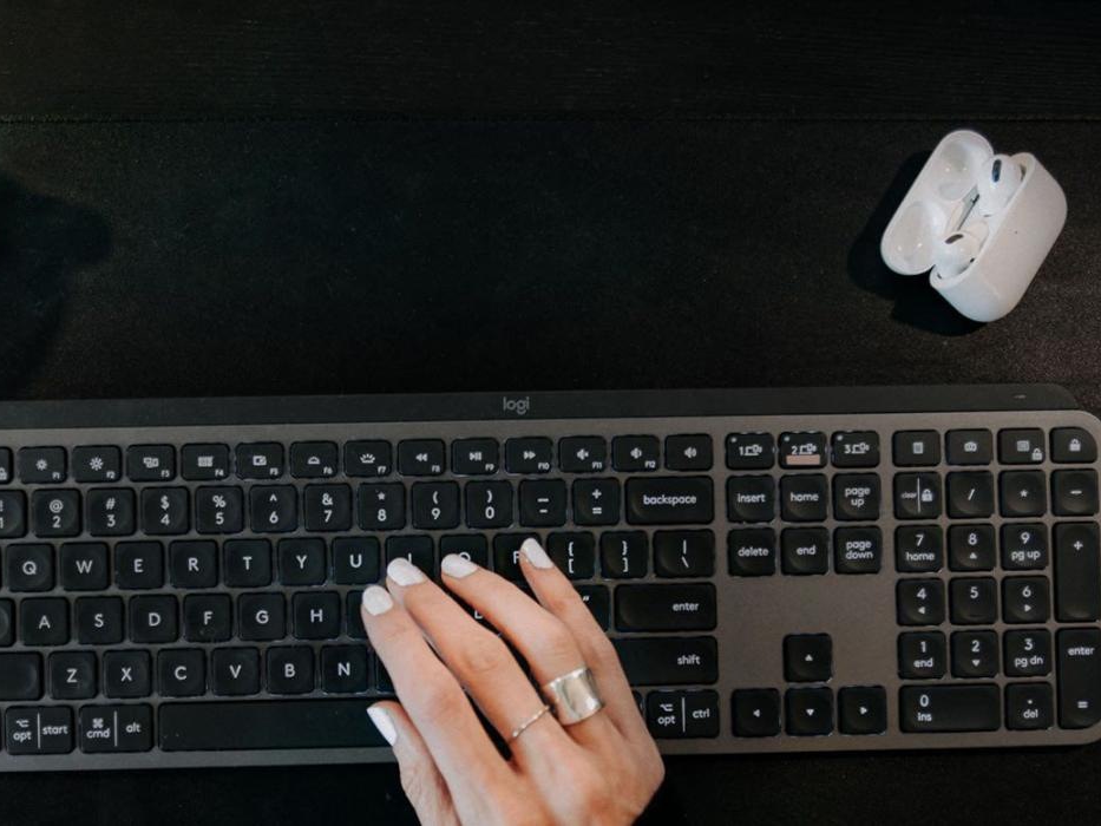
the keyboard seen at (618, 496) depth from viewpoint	51.5 centimeters
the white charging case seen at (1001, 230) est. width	5.8 centimeters
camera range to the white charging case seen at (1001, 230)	50.2 centimeters
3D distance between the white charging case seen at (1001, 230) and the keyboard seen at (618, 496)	16.1 centimeters
